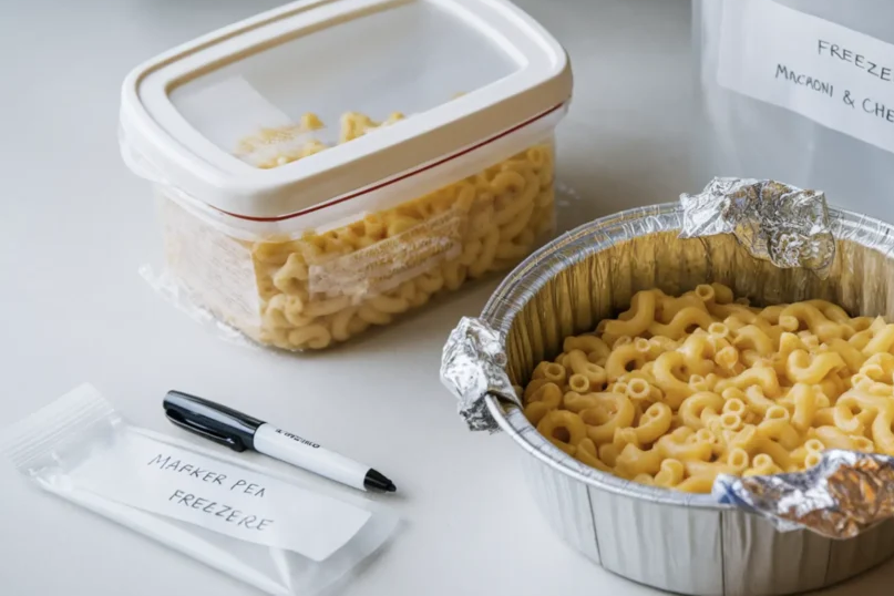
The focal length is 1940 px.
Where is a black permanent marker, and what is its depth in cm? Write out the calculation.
Location: (269, 441)
Edge pixels: (162, 402), (393, 489)
Apparent span = sqrt((393 - 162)^2 + (489 - 402)^2) = 247 px
Actual span: about 12.0 cm
Distance from the camera = focal length * actual span / apparent span = 1940 * 12.0 / 247 = 94.3 cm
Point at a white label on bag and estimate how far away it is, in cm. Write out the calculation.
Location: (221, 496)
Edge pixels: (86, 460), (355, 533)
Apparent span = sqrt((355 - 86)^2 + (533 - 460)^2) = 279 px
Actual span: about 13.1 cm
Distance from the camera = focal length * actual span / apparent span = 1940 * 13.1 / 279 = 91.1 cm
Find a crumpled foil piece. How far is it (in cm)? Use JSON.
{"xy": [829, 493], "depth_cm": 79.5}
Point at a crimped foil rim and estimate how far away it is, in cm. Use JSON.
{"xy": [671, 221], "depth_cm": 98.3}
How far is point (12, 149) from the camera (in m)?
1.176
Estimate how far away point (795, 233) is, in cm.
95.8
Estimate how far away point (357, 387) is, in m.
0.989
